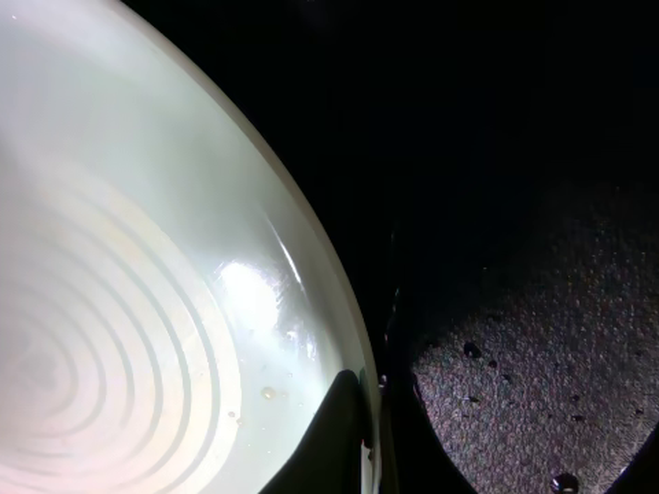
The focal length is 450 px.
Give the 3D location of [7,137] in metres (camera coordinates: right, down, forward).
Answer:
(-0.063, -0.022, 0.092)

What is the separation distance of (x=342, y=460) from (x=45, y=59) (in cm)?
8.5

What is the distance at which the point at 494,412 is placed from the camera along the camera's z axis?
96 millimetres

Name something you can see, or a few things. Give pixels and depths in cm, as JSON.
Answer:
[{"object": "black tray", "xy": [575, 342], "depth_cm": 8.6}, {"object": "pale plate", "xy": [96, 316], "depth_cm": 10.5}]

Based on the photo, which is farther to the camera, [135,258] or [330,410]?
[135,258]

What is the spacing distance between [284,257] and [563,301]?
55 mm

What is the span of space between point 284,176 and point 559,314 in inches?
2.35

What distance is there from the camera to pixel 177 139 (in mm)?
85

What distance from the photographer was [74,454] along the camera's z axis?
12.2 centimetres

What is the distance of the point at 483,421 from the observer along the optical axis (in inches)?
3.85

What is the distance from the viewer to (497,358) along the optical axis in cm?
9.1

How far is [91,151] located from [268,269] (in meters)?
0.041

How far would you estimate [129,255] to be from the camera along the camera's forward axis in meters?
0.097

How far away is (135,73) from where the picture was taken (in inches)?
3.25

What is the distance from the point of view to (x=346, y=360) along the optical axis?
9.3cm

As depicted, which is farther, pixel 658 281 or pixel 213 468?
pixel 213 468

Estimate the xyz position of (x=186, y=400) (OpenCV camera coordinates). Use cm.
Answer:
(-3.4, 3.6, 10.8)
